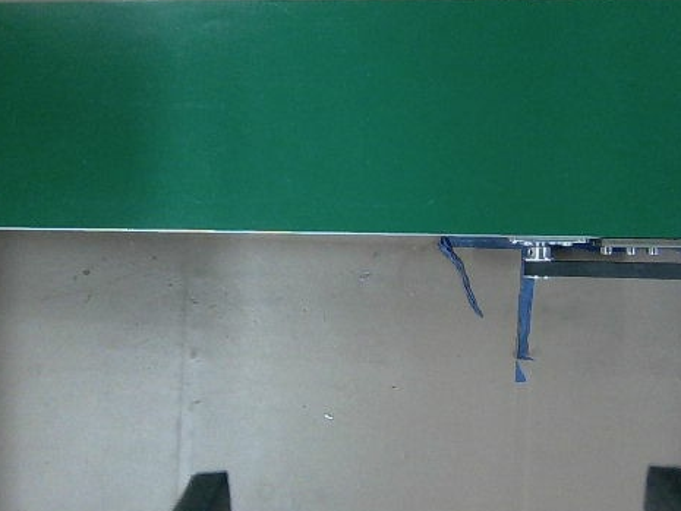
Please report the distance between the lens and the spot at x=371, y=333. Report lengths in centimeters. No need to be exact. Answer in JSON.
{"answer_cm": 50}
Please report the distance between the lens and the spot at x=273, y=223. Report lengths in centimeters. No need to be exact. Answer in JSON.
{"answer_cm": 44}
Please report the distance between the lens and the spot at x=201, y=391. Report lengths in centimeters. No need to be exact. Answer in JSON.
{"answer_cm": 52}
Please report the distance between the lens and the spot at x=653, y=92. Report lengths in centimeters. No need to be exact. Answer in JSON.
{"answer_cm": 41}
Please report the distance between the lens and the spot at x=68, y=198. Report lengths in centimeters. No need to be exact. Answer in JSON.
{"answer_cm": 45}
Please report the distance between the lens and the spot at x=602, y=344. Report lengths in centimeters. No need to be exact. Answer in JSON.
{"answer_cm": 48}
